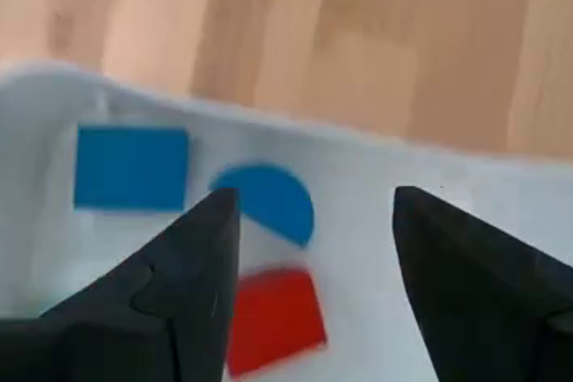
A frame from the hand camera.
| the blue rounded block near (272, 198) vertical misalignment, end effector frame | 4.9 cm down |
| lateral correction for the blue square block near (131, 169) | Left |
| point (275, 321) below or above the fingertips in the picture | Below |
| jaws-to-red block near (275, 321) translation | 0.5 cm to the left, 8.5 cm down, 6.6 cm forward |
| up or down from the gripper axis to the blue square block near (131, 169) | Down |
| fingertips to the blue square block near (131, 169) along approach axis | 7.5 cm |
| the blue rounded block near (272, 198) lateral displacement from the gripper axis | 0.6 cm to the left |
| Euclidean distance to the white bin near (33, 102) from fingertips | 9.2 cm |
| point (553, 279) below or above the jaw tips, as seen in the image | Below |
